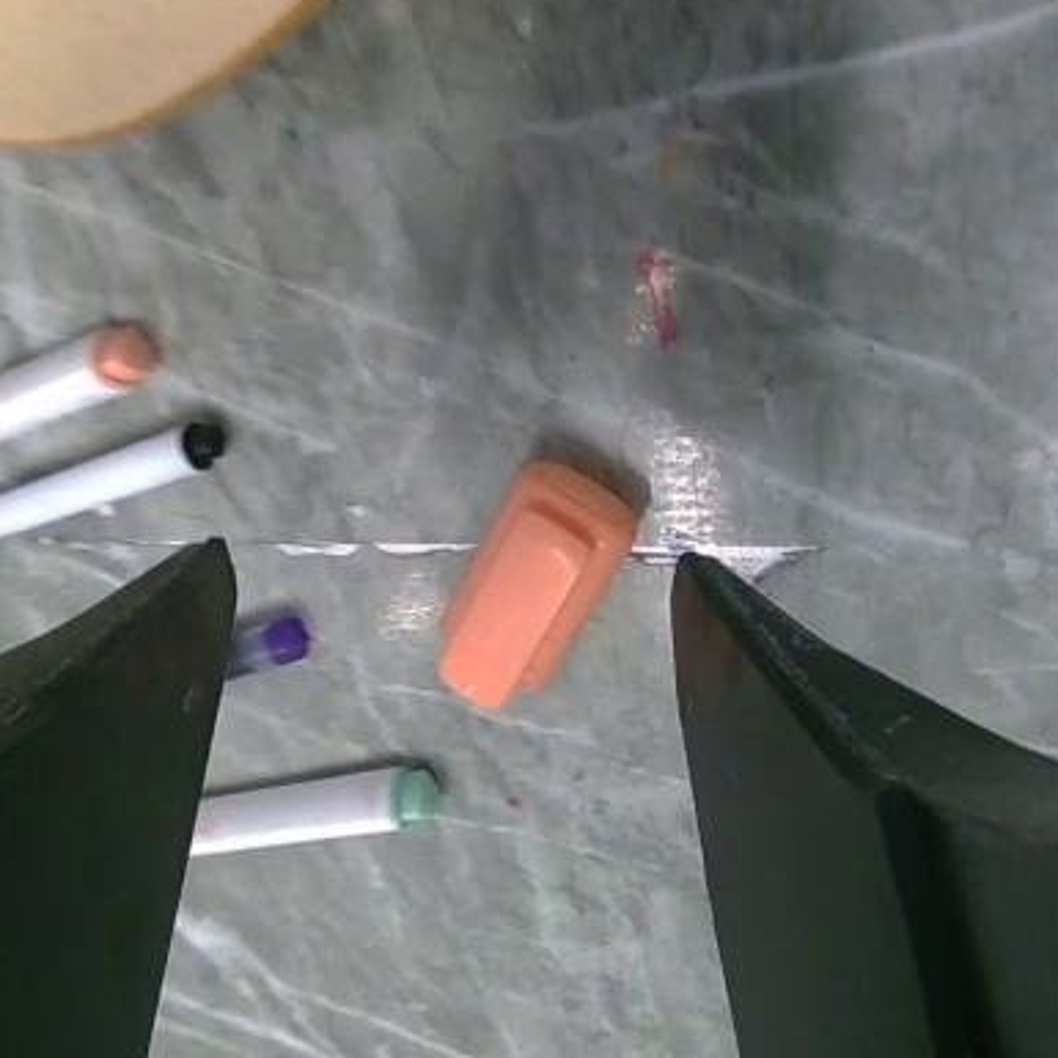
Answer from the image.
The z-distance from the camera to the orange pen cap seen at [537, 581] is 18.7 centimeters.
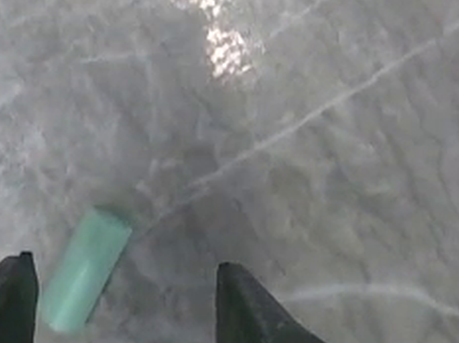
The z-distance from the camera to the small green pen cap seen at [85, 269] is 19.3 centimeters.
